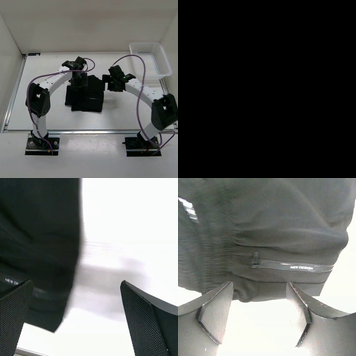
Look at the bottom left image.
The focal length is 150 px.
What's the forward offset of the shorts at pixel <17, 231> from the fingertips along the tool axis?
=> Approximately 0.097 metres.
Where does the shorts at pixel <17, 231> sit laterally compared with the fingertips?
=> Best guess: 0.089 metres to the left.
